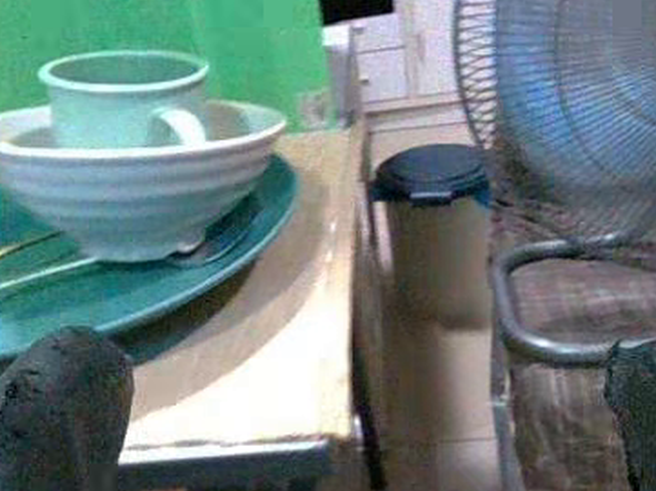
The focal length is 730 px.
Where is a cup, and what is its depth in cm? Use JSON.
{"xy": [113, 99], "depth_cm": 32.3}
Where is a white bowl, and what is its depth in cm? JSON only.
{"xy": [133, 204], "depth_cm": 31.1}
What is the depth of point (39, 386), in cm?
7.7
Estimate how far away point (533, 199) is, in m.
0.772
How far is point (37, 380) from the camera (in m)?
0.078
